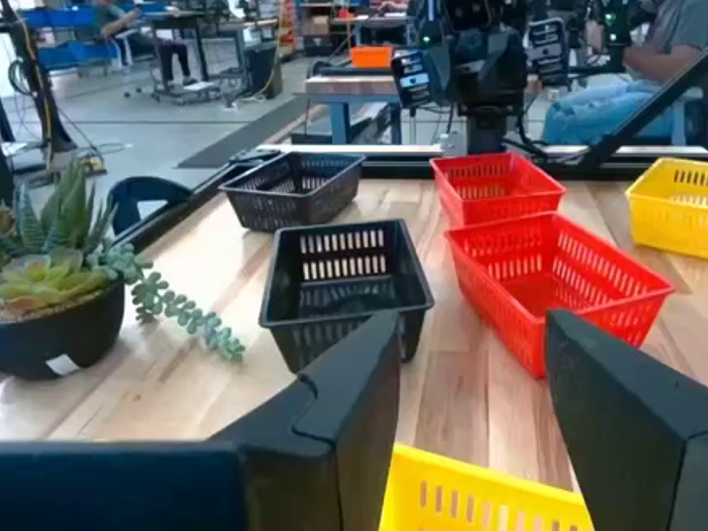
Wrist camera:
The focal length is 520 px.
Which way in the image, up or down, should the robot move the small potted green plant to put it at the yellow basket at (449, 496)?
down
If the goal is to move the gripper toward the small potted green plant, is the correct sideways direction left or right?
left
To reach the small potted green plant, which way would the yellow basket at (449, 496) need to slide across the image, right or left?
left
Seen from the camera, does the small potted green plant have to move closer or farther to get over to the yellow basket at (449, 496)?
closer
